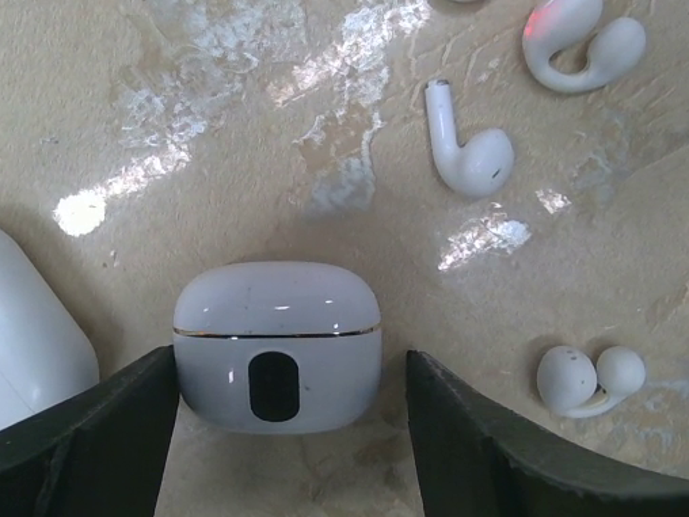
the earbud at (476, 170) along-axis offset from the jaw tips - 2.3 cm
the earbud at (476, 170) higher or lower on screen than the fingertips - higher
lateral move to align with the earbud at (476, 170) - right 4.6 cm
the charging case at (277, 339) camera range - 12.4 cm
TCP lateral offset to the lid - left 0.7 cm
